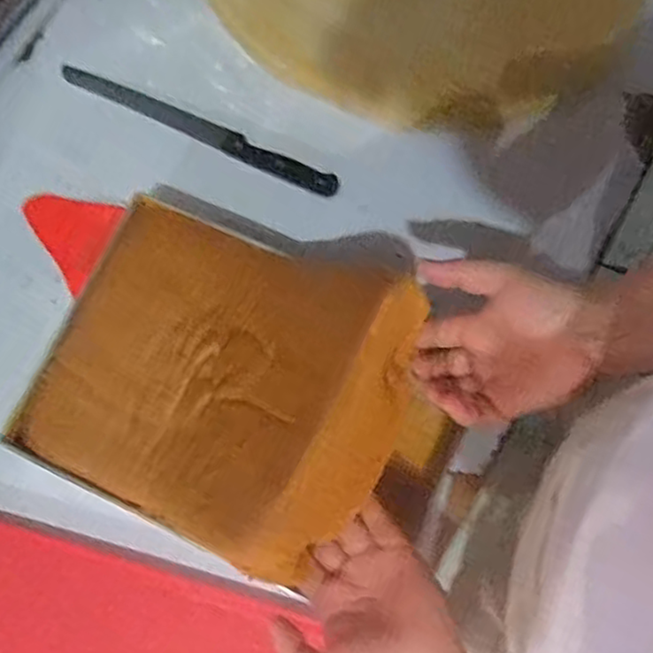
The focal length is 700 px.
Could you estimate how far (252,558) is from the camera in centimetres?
43.3

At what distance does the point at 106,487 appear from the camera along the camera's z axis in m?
0.55

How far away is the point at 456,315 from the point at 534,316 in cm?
6.8

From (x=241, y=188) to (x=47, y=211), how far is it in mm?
191

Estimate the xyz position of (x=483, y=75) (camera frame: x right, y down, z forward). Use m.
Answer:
(0.156, -0.249, 0.689)

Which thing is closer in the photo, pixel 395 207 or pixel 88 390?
pixel 88 390

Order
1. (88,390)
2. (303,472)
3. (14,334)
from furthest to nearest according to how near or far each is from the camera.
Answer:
(14,334), (88,390), (303,472)

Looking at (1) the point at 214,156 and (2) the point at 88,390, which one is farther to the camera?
(1) the point at 214,156

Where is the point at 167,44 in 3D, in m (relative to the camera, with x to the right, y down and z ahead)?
(-0.165, -0.292, 0.721)

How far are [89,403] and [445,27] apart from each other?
48.8cm

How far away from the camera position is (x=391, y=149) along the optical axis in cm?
70.2

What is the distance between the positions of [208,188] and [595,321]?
40.9cm

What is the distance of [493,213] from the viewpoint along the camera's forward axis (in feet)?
2.23

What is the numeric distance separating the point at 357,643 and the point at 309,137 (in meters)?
0.48

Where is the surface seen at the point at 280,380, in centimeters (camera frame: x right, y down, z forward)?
(-3.4, 4.0, 50.8)

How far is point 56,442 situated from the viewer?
0.56m

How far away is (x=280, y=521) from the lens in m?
0.45

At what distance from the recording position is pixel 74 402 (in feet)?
1.85

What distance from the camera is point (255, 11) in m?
0.70

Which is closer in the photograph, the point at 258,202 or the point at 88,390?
the point at 88,390

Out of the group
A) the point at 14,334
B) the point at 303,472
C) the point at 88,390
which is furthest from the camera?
the point at 14,334

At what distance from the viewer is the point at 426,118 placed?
705 millimetres

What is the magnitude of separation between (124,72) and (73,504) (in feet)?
1.42
